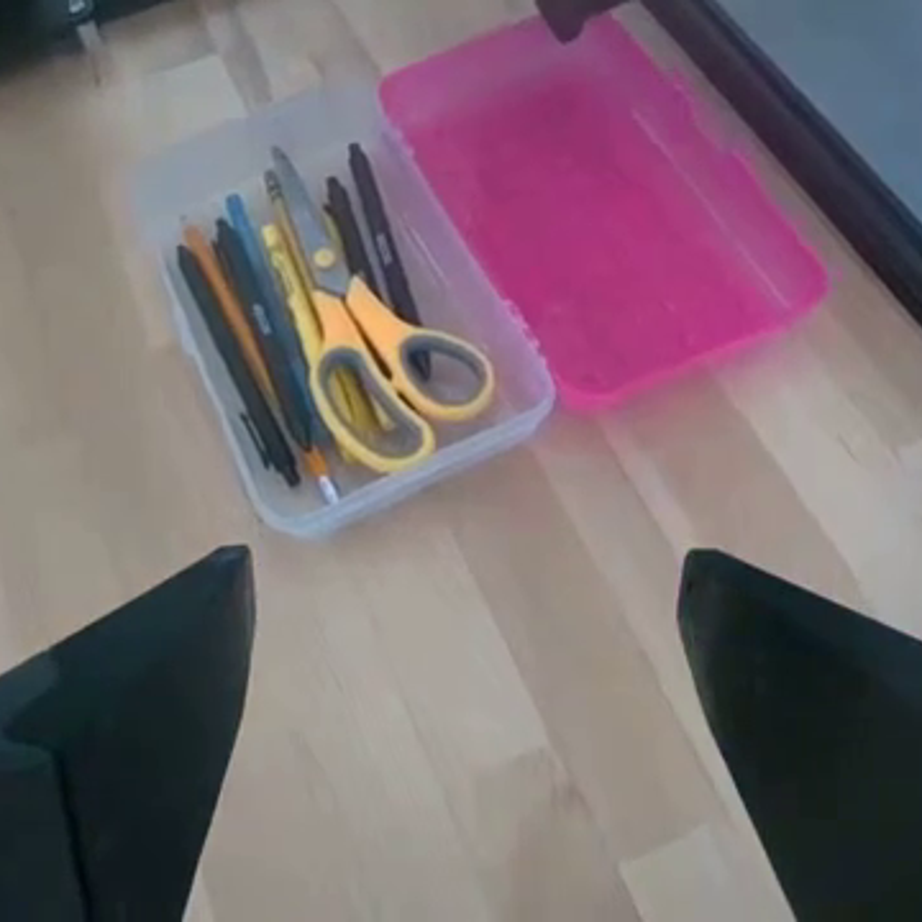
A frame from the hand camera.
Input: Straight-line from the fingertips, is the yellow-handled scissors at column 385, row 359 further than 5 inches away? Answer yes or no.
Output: yes
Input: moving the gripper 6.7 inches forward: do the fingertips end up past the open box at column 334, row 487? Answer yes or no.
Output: no
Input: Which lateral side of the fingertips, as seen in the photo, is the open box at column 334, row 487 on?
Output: left
